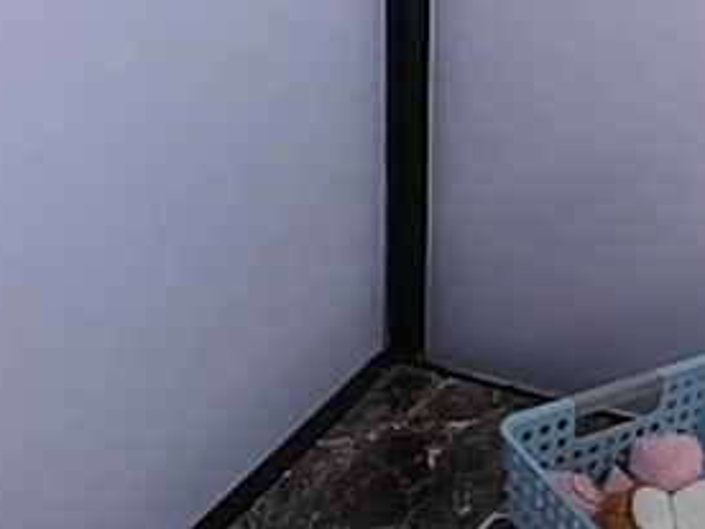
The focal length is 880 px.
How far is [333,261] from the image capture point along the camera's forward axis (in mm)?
756

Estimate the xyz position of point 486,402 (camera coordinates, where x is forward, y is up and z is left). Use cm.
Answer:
(75.5, -12.1, -11.7)

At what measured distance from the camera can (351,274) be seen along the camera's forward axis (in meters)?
0.789

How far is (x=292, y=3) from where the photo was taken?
628mm

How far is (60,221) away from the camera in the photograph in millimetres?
482

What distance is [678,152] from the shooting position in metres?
0.682

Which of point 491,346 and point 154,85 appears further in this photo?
point 491,346

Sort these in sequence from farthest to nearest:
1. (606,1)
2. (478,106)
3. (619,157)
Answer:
(478,106)
(619,157)
(606,1)

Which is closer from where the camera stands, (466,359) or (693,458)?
(693,458)

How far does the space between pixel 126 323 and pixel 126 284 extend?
0.083 ft

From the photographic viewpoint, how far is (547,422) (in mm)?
598

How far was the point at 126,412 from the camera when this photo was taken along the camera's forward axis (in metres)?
0.559

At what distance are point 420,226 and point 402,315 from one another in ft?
0.313

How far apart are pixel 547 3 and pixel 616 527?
0.419 m

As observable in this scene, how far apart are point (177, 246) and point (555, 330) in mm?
394

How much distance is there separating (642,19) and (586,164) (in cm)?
13.8

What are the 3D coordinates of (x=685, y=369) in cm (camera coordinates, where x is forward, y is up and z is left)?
(63.2, -8.1, -25.3)

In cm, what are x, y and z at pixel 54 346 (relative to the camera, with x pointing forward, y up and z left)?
(49.5, -4.8, 17.5)

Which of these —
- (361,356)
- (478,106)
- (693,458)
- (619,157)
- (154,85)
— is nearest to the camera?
(154,85)

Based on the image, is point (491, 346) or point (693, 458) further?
point (491, 346)

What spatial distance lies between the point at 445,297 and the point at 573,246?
5.95 inches

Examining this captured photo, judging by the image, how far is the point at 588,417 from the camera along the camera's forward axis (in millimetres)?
617

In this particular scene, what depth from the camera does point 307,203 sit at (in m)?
0.702
